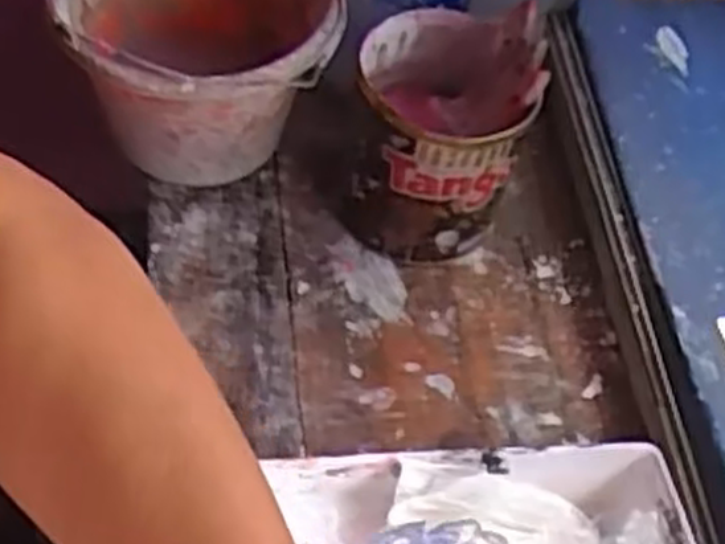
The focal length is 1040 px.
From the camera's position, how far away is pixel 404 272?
927 millimetres

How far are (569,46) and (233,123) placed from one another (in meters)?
0.406

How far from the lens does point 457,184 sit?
850 millimetres

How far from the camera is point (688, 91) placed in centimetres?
107.3

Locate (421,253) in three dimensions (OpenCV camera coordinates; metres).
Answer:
(0.050, -0.015, 0.916)

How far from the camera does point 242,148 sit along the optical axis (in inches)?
36.05

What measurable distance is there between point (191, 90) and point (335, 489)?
0.321 meters

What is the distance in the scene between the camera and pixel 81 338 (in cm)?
32.4

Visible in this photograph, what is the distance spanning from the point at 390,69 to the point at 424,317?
8.84 inches

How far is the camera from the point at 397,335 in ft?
2.878

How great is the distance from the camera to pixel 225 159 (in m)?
0.919

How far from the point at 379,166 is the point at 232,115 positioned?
12.8 cm

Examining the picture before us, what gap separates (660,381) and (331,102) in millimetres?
385

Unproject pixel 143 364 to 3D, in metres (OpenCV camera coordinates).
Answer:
(-0.071, 0.030, 0.330)

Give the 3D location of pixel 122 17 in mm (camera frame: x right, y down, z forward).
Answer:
(-230, -241, 987)

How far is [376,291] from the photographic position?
2.969ft

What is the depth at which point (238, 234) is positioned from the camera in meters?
0.919
